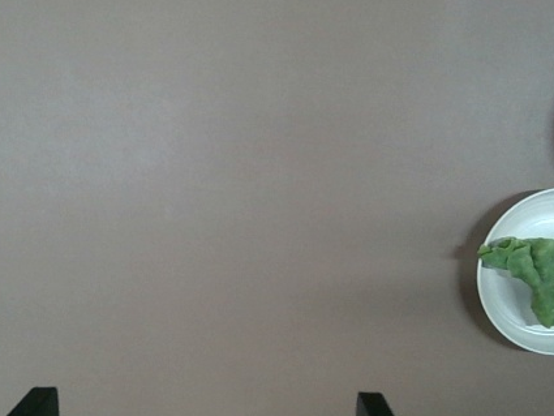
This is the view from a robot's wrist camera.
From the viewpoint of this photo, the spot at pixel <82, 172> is 609 mm away.
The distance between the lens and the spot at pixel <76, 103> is 603 mm.
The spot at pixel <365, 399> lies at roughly 144 mm from the camera.
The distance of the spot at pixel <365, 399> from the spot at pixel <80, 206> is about 543 mm.
